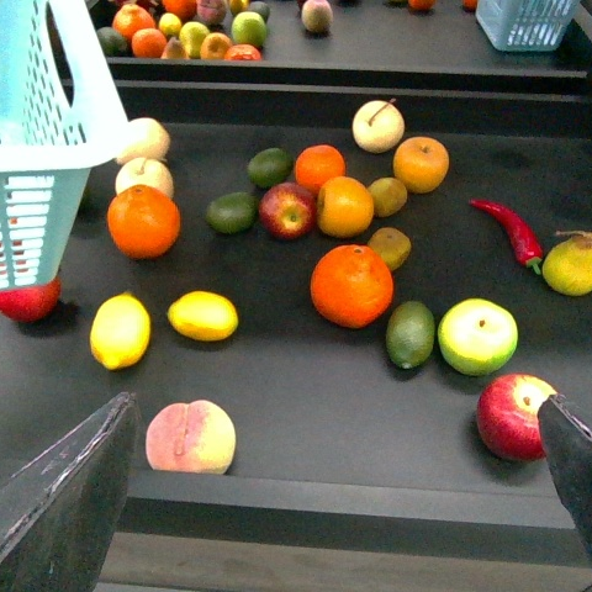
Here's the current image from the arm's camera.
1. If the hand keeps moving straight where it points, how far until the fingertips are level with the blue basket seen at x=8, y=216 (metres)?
0.23 m
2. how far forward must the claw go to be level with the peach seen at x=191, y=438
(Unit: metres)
0.25 m
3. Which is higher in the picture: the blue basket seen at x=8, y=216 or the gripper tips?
the blue basket seen at x=8, y=216
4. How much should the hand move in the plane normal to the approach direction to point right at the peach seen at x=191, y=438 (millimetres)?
102 mm to the left and 259 mm down
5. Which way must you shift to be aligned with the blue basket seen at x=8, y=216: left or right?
left
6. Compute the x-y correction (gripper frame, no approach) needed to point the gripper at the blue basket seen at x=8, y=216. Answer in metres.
0.20 m to the left and 0.04 m down
